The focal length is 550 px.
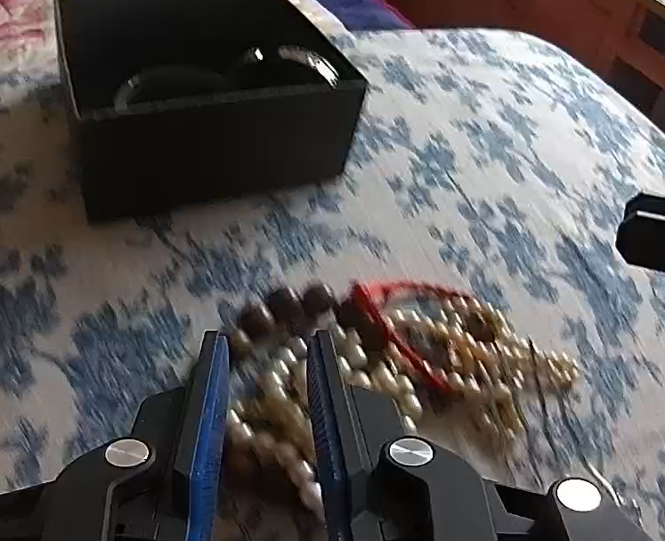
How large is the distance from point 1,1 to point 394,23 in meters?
0.87

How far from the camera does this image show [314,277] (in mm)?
230

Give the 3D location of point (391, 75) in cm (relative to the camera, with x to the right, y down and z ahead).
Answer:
(4.2, -13.2, 35.8)

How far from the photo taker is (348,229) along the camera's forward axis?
0.829ft

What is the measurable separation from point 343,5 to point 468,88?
906 millimetres

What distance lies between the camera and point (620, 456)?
7.86 inches

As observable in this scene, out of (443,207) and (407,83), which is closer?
(443,207)

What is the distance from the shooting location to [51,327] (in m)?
0.18

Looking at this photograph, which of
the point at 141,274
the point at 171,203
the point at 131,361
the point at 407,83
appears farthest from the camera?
the point at 407,83

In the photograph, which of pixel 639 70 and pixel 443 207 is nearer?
pixel 443 207

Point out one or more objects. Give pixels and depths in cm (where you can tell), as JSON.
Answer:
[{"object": "silver bracelet", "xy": [311, 61]}, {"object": "green bangle", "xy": [163, 82]}, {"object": "black open box", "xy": [214, 103], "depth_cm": 20.1}]

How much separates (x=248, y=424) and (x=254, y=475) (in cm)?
1.7

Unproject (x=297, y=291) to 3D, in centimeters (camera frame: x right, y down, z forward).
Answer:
(-1.4, 0.9, 22.3)

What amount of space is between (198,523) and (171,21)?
0.28 meters

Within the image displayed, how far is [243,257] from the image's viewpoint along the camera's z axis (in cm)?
22.9

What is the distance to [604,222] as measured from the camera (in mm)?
300

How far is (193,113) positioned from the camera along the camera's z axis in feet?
0.66

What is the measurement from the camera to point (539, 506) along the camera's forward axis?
7.3cm
